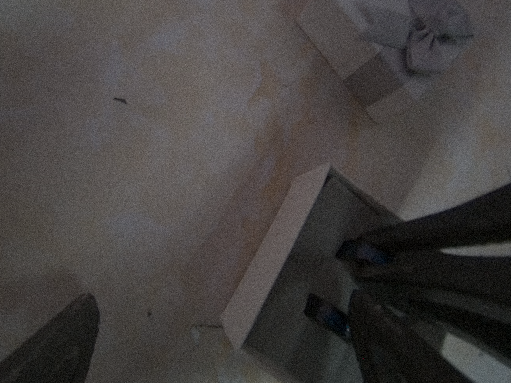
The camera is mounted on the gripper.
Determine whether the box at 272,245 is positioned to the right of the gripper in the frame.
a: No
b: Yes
b
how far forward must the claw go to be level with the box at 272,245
2.4 cm
